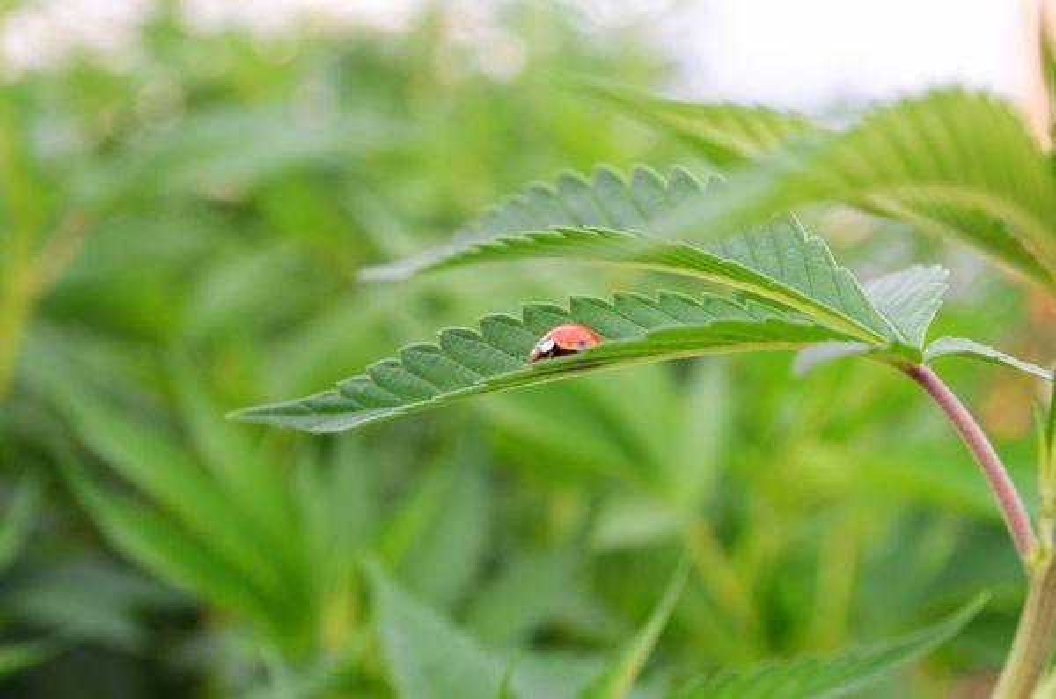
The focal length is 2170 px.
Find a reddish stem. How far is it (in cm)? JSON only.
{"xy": [981, 458], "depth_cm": 22.1}
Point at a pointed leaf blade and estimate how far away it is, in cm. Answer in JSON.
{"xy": [511, 351], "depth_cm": 21.9}
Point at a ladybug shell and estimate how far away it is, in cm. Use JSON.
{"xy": [564, 342], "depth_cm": 22.5}
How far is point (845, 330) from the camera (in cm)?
21.1
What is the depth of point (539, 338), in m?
0.22
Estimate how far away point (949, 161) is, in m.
0.19
